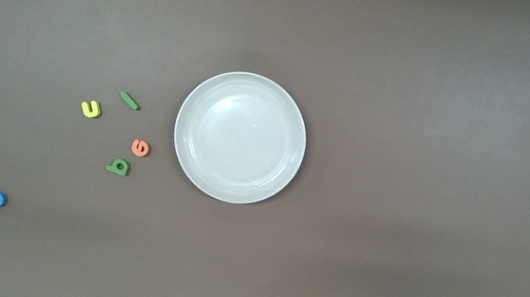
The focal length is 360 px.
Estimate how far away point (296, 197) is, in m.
0.583
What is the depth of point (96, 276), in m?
0.607
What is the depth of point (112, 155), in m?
0.570
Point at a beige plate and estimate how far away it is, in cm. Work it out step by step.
Pixel: (240, 139)
Opposite edges: (174, 138), (306, 138)
Size in pixels = 306 - 174 = 132 px
True size ≈ 19.9 cm
Distance from the camera = focal length * true size / size in pixels = 360 * 19.9 / 132 = 54.3 cm
